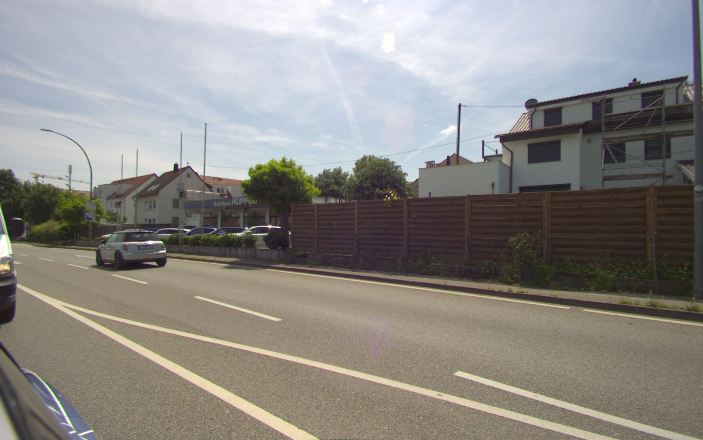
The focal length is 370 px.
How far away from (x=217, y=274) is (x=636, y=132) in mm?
22913

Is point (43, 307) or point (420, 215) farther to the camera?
point (420, 215)

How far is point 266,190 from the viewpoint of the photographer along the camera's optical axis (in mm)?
15416

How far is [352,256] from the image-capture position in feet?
39.7

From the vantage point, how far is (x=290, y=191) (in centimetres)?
1523

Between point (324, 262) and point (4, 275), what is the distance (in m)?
8.31

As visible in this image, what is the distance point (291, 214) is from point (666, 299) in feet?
36.2

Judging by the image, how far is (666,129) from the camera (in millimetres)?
19508

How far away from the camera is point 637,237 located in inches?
291

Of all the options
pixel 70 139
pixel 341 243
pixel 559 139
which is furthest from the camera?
pixel 70 139

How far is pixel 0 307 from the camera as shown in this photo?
18.0ft

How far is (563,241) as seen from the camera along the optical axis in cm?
823

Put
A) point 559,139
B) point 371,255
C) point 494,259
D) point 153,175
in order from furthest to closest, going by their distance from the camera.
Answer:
point 153,175
point 559,139
point 371,255
point 494,259

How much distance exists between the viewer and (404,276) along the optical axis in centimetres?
962

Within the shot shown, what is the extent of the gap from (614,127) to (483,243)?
17.0 m

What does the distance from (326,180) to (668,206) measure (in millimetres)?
54311

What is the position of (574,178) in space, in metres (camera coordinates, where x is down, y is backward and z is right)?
(-2.18, -20.29, 12.68)

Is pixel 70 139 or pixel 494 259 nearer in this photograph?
pixel 494 259

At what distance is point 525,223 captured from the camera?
8730mm

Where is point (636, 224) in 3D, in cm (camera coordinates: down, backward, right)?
(12, -735, 586)

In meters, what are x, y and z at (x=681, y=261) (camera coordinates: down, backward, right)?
(0.80, -6.94, 6.37)

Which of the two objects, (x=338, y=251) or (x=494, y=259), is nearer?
(x=494, y=259)

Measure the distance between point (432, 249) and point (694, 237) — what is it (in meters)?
5.35
